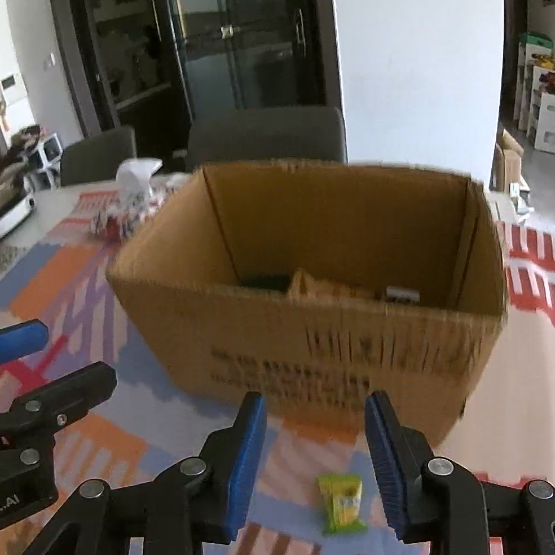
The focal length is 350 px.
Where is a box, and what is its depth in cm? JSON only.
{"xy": [374, 228], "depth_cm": 28.2}
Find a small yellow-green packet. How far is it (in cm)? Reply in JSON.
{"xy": [339, 490], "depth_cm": 21.9}
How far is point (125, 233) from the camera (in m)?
0.46
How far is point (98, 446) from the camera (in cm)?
25.8
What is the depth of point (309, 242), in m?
0.31
